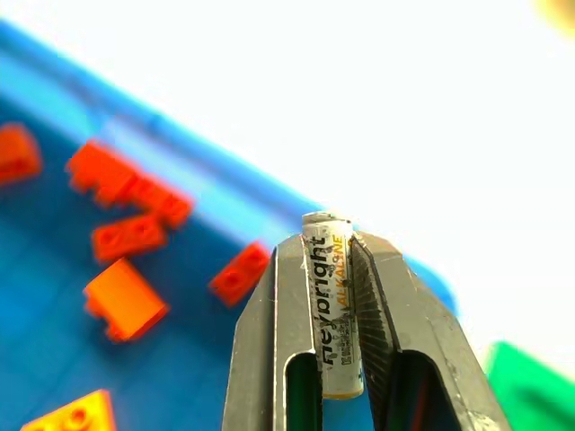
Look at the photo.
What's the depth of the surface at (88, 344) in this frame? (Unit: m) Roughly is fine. The surface at (88, 344) sits about 0.15 m away.
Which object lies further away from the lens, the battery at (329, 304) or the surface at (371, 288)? It's the battery at (329, 304).
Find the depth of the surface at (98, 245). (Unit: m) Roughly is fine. It's about 0.17 m away.
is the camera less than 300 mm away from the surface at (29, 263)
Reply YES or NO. YES.
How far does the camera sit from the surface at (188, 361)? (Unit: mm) Roughly 156 mm.
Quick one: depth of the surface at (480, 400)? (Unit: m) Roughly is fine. The depth is 0.05 m.
